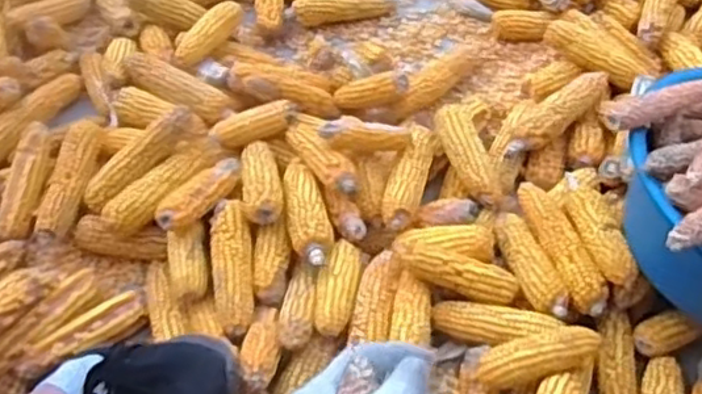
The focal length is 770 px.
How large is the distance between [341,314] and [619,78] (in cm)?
52.3

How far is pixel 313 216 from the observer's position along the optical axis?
3.055 ft

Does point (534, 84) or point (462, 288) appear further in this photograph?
point (534, 84)

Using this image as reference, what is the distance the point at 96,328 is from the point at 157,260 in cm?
11.1

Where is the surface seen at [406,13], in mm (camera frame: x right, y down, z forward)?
(94, -309, 1269)

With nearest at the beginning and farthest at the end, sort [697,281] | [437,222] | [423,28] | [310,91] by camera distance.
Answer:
1. [697,281]
2. [437,222]
3. [310,91]
4. [423,28]

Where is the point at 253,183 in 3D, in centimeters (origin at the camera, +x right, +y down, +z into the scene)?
(-12.2, -1.8, 96.3)

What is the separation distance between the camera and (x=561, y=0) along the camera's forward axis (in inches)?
45.22

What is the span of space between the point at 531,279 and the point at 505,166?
0.196 metres

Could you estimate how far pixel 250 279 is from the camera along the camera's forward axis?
91.7 centimetres

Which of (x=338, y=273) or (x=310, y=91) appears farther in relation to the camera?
(x=310, y=91)

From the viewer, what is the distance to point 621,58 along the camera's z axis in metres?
1.095

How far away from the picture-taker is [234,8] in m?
1.174

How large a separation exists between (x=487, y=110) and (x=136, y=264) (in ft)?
1.740

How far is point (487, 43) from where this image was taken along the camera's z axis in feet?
3.913

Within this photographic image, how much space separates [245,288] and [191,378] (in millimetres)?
128

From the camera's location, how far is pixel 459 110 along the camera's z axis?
1026mm

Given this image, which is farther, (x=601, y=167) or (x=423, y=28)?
(x=423, y=28)

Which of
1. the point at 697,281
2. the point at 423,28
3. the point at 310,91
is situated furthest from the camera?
the point at 423,28

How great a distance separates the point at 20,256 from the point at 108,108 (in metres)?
0.232

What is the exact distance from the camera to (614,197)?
98.1 cm

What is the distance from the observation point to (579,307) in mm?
896

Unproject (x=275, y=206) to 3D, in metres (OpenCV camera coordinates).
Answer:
(-0.092, 0.011, 0.943)
